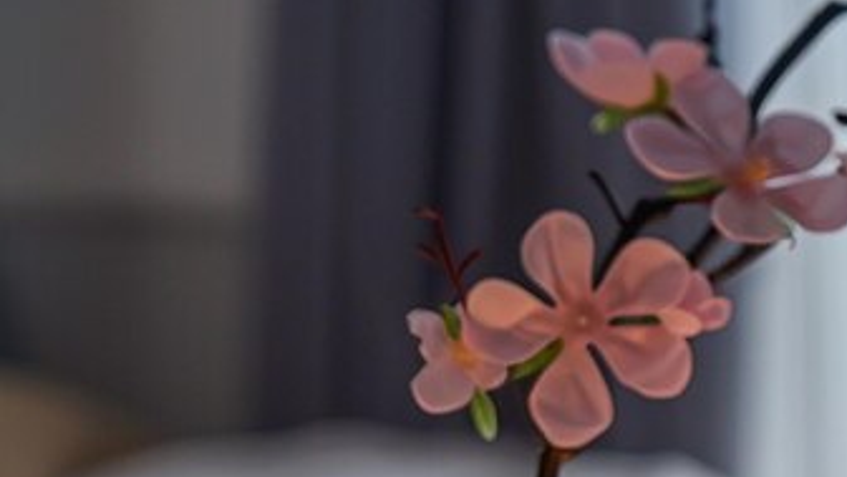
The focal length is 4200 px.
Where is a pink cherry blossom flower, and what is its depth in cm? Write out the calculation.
Pixel: (591, 324)
Edges: (530, 228), (649, 397)
Size in the image = √((649 - 530)² + (397 - 228)²) = 207 px
Real size ≈ 5.4 cm
Depth = focal length × real size / size in the image = 4200 × 5.4 / 207 = 109.6 cm
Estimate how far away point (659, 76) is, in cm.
110.0
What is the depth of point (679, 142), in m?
1.093
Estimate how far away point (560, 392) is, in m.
1.101
